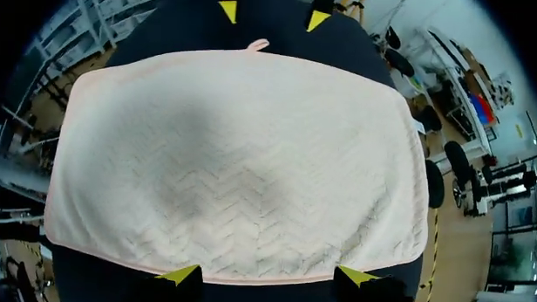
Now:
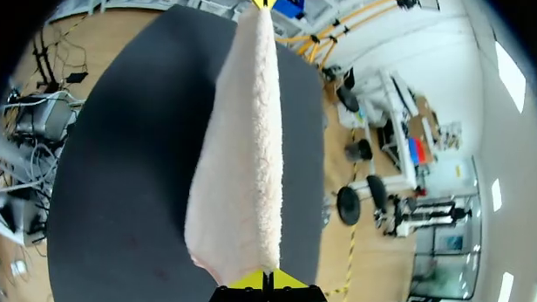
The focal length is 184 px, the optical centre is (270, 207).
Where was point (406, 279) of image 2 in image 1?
[485, 264]
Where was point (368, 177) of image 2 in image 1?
[446, 147]
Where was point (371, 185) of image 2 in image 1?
[450, 156]
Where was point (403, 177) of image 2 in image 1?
[478, 142]
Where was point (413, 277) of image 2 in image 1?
[491, 261]
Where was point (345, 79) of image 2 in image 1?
[389, 40]
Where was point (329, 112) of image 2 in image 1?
hidden
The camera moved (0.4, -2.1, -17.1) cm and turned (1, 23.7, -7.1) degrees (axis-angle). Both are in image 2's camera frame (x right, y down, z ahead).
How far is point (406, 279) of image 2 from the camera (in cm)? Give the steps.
In image 1: (485, 264)
Lens distortion: too large to triangulate
Depth by eye ≈ 297.7 cm
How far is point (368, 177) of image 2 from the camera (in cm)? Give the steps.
In image 1: (446, 147)
Lens distortion: too large to triangulate
Depth by eye ≈ 117.8 cm
